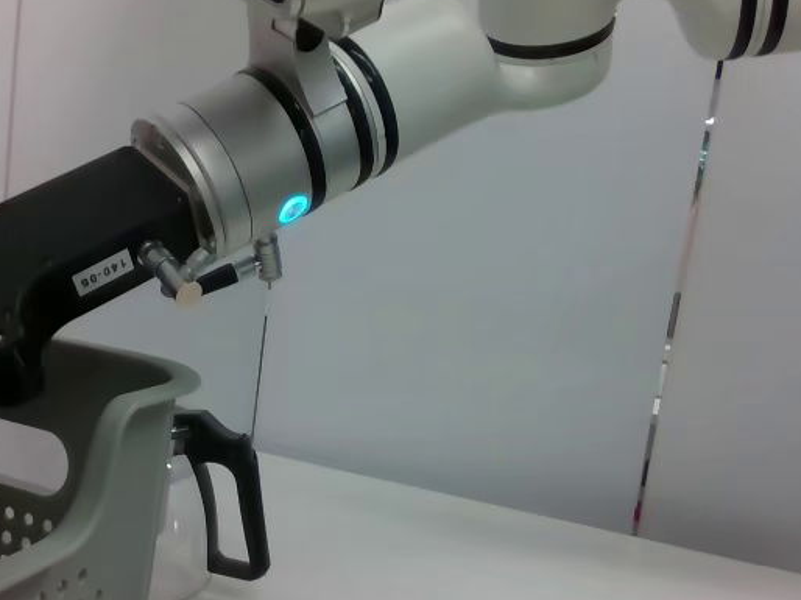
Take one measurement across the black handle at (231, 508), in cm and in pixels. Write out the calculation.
Actual size ~ 11.0 cm
Endpoints: (211, 414), (247, 580)
Apparent size = sqrt((247 - 211)**2 + (580 - 414)**2) = 170 px
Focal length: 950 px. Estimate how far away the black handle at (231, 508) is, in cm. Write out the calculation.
Distance from the camera = focal length * actual size / apparent size = 950 * 11.0 / 170 = 61.5 cm
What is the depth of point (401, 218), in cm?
93.8
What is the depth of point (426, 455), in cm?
96.0
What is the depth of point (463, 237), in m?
0.924
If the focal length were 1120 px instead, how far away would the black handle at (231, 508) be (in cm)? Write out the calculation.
Distance from the camera = focal length * actual size / apparent size = 1120 * 11.0 / 170 = 72.5 cm
